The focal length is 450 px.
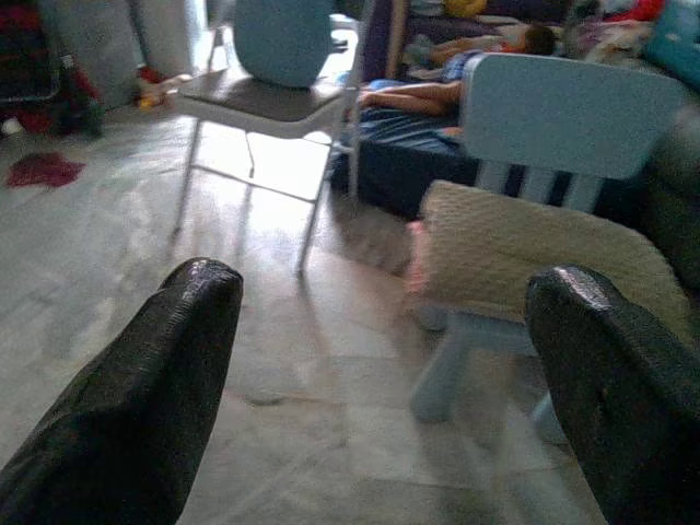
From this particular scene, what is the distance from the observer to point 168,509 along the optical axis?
70 mm

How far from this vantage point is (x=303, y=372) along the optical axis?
3.192ft

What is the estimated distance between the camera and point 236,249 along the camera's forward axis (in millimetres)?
1248

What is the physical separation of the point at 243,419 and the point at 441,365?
40.3 centimetres

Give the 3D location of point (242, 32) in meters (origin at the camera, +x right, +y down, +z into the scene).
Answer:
(-0.274, -0.565, 1.089)

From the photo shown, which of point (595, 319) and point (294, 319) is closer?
point (595, 319)

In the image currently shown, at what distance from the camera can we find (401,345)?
1.052m

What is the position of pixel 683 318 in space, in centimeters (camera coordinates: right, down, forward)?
(50.0, 8.5, 67.6)

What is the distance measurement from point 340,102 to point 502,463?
0.890 meters

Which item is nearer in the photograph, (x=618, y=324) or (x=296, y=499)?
(x=618, y=324)

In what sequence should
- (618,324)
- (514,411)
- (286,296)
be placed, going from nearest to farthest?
(618,324)
(514,411)
(286,296)

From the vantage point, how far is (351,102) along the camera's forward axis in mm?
1209

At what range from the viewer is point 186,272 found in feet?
0.298

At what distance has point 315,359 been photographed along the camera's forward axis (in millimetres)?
1002

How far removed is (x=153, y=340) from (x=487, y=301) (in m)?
0.660

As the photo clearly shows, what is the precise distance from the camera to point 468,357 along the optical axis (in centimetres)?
82.0

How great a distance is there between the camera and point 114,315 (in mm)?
1041

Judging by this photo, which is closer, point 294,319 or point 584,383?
point 584,383

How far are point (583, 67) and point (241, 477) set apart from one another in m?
0.947

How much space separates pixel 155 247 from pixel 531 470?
105.5 cm

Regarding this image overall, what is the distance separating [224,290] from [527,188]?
2.878 feet

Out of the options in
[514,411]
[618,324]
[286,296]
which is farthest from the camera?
[286,296]

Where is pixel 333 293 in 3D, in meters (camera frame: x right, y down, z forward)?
(-0.054, 0.080, 1.155)
